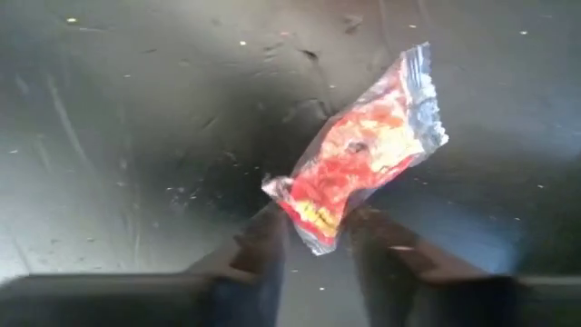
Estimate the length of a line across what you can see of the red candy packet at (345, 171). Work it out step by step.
True size ≈ 6.3 cm
Edges: (293, 221), (433, 87)
Apparent size = √((433 - 293)² + (221 - 87)²) = 194 px
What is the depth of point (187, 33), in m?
0.088
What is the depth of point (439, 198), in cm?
10.7
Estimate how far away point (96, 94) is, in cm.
9.0
